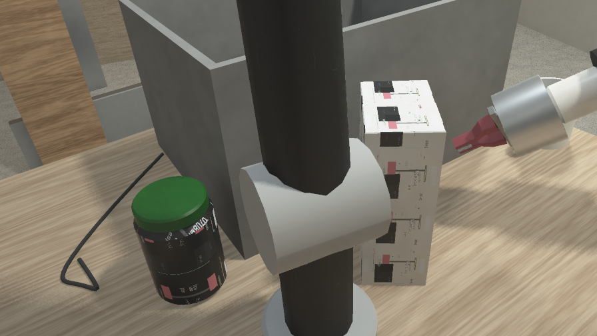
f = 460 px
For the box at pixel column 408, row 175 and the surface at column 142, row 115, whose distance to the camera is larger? Looks like the surface at column 142, row 115.
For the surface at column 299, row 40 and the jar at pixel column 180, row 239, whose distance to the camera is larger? Looks like the jar at pixel column 180, row 239.
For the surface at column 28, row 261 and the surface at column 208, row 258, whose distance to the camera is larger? Looks like the surface at column 28, row 261.
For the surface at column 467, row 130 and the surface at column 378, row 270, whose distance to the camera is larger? Looks like the surface at column 467, row 130.
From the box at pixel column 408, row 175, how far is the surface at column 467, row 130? Best guess: 27.6 cm.
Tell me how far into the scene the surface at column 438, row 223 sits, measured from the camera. It's about 52.9 cm away.
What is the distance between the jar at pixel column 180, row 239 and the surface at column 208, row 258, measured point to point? I get 4.2 cm.
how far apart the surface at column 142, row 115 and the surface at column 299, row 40 Around 224.1 cm, point to point.
